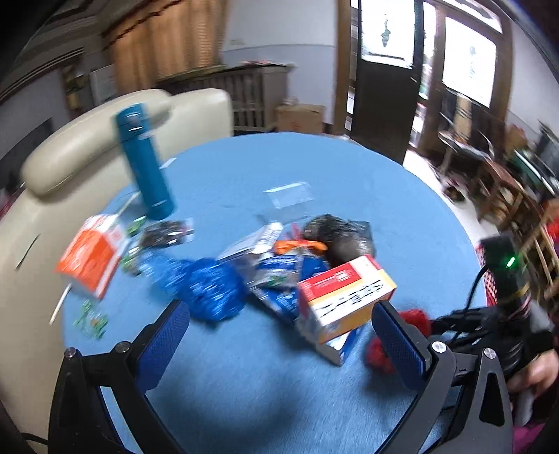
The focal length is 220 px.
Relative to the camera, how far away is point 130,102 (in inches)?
15.76

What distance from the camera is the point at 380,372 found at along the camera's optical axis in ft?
0.61

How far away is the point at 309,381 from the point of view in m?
0.19

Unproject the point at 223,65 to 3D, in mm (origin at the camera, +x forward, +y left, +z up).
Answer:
(1816, 639, 2021)

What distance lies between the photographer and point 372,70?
1.46m

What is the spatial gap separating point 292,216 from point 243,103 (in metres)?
1.91

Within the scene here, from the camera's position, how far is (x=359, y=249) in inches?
9.95

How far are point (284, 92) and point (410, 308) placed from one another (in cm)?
246.8

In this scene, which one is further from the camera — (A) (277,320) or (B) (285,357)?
(A) (277,320)

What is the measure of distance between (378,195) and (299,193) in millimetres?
198

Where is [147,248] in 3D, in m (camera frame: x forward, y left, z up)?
(0.314, 0.221, -0.014)

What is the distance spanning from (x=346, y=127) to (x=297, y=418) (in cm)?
268.7

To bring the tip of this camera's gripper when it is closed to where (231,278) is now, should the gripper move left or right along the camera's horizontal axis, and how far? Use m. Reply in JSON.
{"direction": "left", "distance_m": 0.051}

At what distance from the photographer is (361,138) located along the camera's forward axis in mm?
2077

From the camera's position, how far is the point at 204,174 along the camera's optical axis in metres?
0.49

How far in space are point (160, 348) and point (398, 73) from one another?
7.013ft

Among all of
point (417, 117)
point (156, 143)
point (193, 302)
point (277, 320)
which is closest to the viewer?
point (193, 302)

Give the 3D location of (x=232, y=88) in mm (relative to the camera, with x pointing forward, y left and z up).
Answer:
(1649, 448, 1444)

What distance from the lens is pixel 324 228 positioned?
29.5cm

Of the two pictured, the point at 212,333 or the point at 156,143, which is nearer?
the point at 212,333

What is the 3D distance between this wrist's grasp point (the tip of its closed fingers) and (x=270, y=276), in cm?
9.7

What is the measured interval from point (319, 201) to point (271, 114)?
1.91 metres

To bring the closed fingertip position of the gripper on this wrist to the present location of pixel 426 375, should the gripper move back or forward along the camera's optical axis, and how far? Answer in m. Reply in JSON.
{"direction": "back", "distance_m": 0.076}

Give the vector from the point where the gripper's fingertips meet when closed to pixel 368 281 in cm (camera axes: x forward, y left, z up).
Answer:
(4.8, -8.1, -0.3)

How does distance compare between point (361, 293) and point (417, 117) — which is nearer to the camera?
point (361, 293)

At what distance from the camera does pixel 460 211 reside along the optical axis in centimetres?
131.6

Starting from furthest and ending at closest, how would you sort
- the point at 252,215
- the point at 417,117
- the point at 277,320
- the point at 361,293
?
1. the point at 417,117
2. the point at 252,215
3. the point at 277,320
4. the point at 361,293
